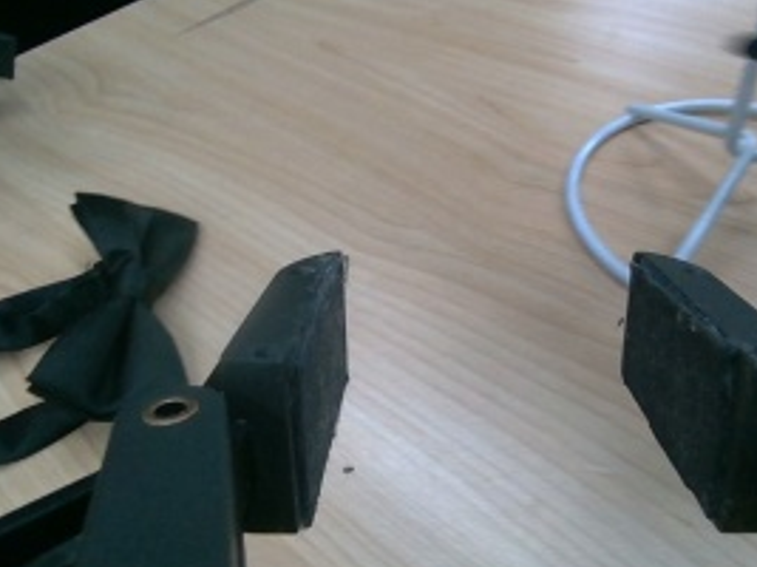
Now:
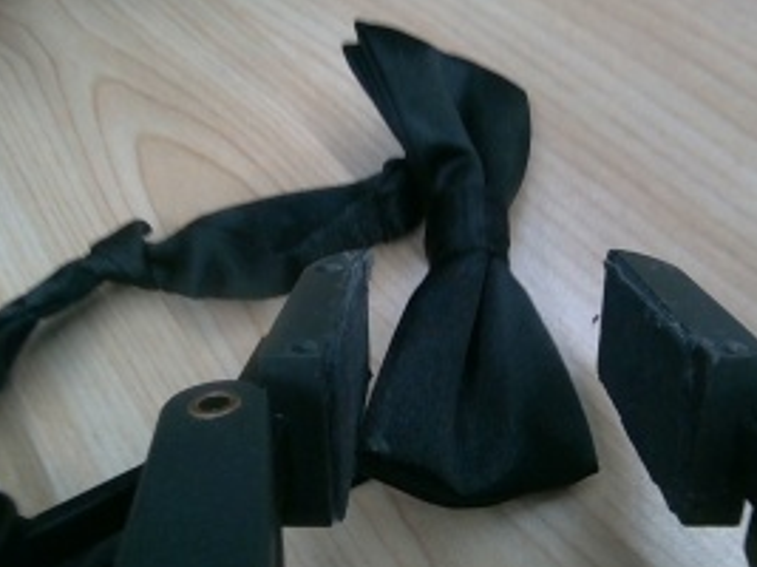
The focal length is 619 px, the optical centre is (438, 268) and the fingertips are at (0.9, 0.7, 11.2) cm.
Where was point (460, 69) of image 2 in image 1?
[148, 214]
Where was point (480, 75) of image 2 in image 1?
[160, 215]
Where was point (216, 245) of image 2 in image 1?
out of view
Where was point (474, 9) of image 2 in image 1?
[178, 182]
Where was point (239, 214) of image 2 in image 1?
[7, 304]
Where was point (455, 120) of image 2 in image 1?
[131, 237]
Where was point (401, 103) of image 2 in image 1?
[98, 231]
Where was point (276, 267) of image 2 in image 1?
[27, 326]
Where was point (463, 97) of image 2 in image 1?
[145, 227]
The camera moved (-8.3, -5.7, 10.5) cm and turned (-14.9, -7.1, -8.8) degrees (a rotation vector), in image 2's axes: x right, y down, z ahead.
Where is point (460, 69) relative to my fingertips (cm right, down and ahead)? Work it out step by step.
Match in image 1: (148, 214)
Lens distortion: small
Corrected for the turn = (148, 214) rotated by (14.9, 7.1, 8.8) degrees = (245, 12)
Parallax in x = 245 - 460 = -215 px
Pixels from centre = 245 - 438 = -193 px
Depth = (focal length * move right - pixels from centre * move ahead) / parallax = (619 * (-8.3) - (-193) * 10.5) / (-215) = (-5137.7 - (-2026.5)) / (-215) = -3111.2 / (-215) = 14.5 cm
Right of the camera = (x - centre x) * depth / focal length = (460 - 438) * 14.5 / 619 = 0.5 cm
Down from the camera = (y - centre y) * depth / focal length = (69 - 268) * 14.5 / 619 = -4.7 cm
From the fingertips = (right, down, depth) - fingertips = (0.5, -4.7, 14.5) - (0.9, 0.7, 11.2) = (-0.4, -5.4, 3.3) cm
Between the fingers? no
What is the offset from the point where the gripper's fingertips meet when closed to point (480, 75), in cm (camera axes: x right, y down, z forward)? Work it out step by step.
Match in image 1: (160, 215)
Lens distortion: small
Corrected for the turn = (160, 215) rotated by (14.9, 7.1, 8.8) degrees = (257, 14)
Parallax in x = 257 - 480 = -223 px
Pixels from centre = 257 - 438 = -181 px
Depth = (focal length * move right - pixels from centre * move ahead) / parallax = (619 * (-8.3) - (-181) * 10.5) / (-223) = (-5137.7 - (-1900.5)) / (-223) = -3237.2 / (-223) = 14.5 cm
Right of the camera = (x - centre x) * depth / focal length = (480 - 438) * 14.5 / 619 = 1.0 cm
Down from the camera = (y - centre y) * depth / focal length = (75 - 268) * 14.5 / 619 = -4.5 cm
From the fingertips = (right, down, depth) - fingertips = (1.0, -4.5, 14.5) - (0.9, 0.7, 11.2) = (0.1, -5.2, 3.3) cm
Between the fingers? no
